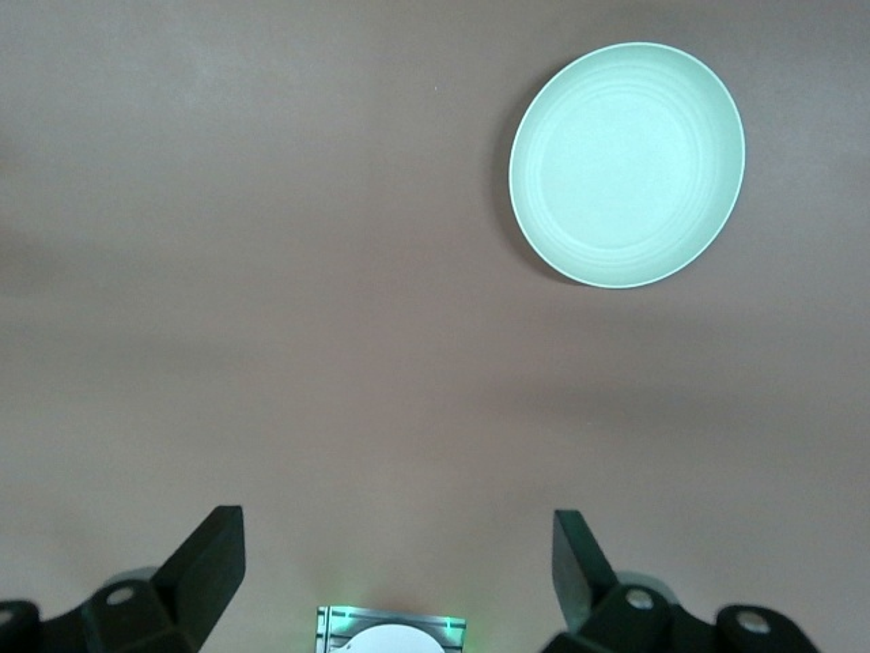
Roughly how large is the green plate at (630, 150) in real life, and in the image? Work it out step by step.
Real span ≈ 22.9 cm
Edge pixels: (538, 253), (715, 76)
Span in the image = √((715 - 538)² + (253 - 76)²) = 250 px
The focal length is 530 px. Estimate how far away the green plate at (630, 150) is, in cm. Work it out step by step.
Depth = focal length × real span / span in the image = 530 × 22.9 / 250 = 48.5 cm
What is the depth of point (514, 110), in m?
0.511
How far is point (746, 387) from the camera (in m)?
0.595
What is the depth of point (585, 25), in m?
0.490
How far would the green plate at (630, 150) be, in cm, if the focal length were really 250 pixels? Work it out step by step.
Depth = focal length × real span / span in the image = 250 × 22.9 / 250 = 22.9 cm
